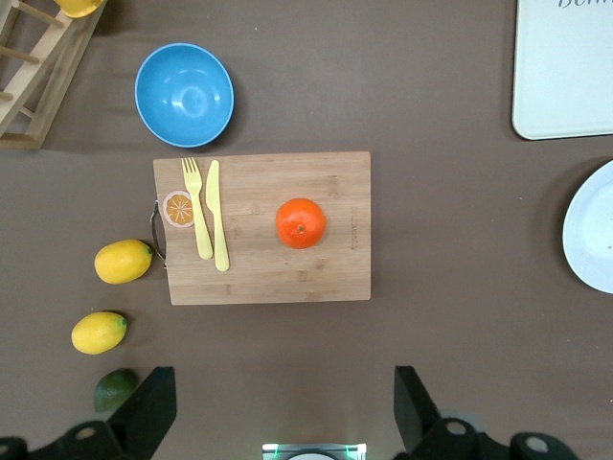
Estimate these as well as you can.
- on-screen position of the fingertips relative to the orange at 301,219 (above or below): Below
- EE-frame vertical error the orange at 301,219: Up: 5.0 cm
